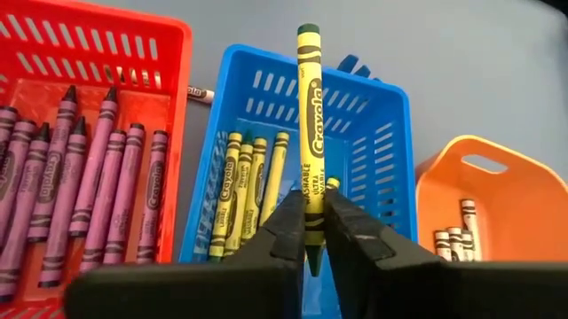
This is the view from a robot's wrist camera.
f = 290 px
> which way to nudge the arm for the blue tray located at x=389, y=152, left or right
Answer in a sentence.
The lateral correction needed for the blue tray located at x=389, y=152 is to the right.
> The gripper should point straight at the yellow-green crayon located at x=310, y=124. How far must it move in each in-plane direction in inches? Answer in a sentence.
To center the yellow-green crayon on the tool axis, the gripper moves 0.1 inches to the left and 1.3 inches up.
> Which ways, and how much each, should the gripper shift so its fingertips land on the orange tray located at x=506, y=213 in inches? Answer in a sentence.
In the end effector's own frame, reaching the orange tray located at x=506, y=213 takes a move of 6.1 inches to the right, 2.2 inches down and 3.5 inches forward.
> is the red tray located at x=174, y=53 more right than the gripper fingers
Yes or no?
no
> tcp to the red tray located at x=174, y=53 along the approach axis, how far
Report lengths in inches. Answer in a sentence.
For the fingertips to be even with the red tray located at x=174, y=53, the arm must advance 3.0 inches.
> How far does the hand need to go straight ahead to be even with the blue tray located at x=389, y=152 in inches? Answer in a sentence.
The blue tray located at x=389, y=152 lies ahead of the gripper tips, along the gripper axis, by 2.8 inches.
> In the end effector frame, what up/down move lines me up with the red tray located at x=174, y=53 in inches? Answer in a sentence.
For the arm to point straight at the red tray located at x=174, y=53, its up/down shift in the gripper's own frame is 2.2 inches up.
